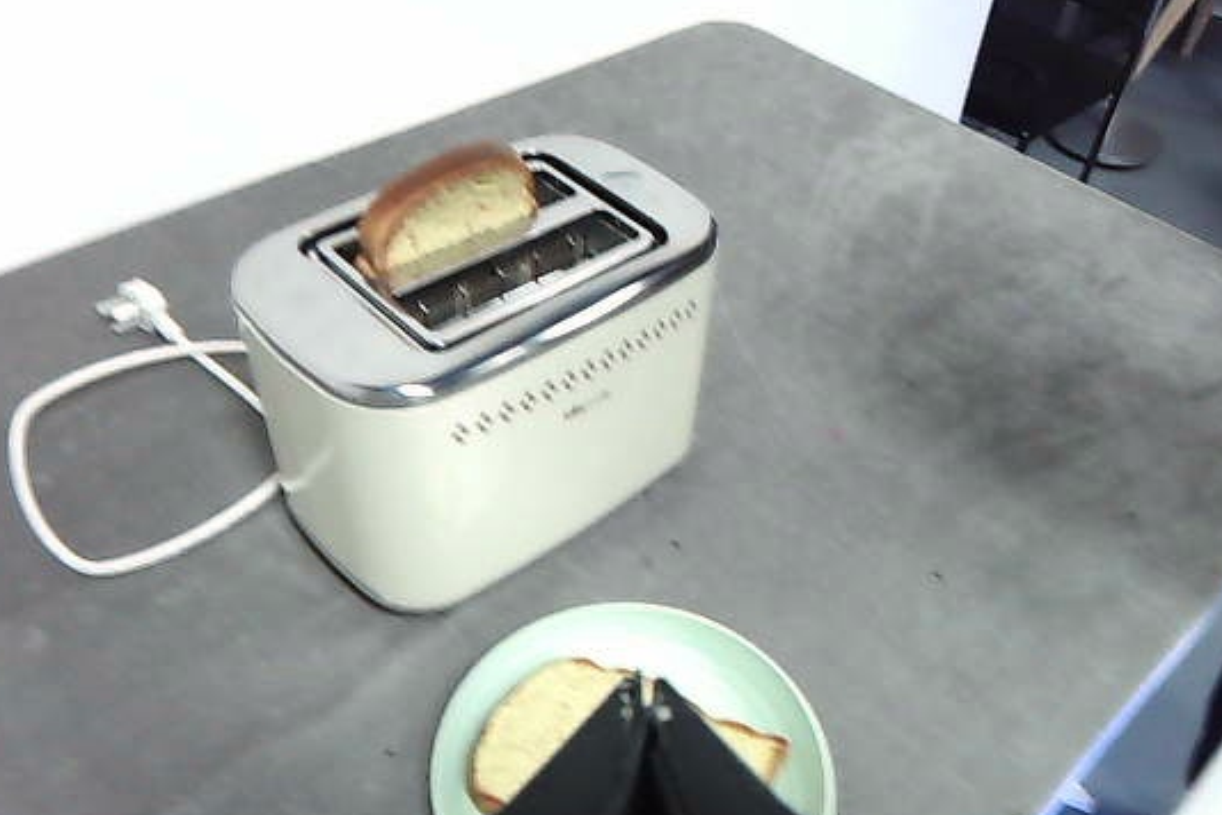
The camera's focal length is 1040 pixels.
Q1. How must the plate seen at column 710, row 662 translate in the camera frame (left/right, up/down, forward/back) to arrive where the toaster seen at column 461, row 415 is? Report lengths in inches.
A1. left: 4.9 in / up: 5.2 in / back: 3.7 in

Q2. From the camera's view, to reach the plate seen at column 710, row 662, which way must the bread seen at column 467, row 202 travel horizontally?
A2. right

Q3. From what you can see, is the bread too wide to fit between fingers opened to 1 in?
A3. yep

Q4. Which way in the image, up or down, should the robot move the bread to put it at the toaster?
A4. down

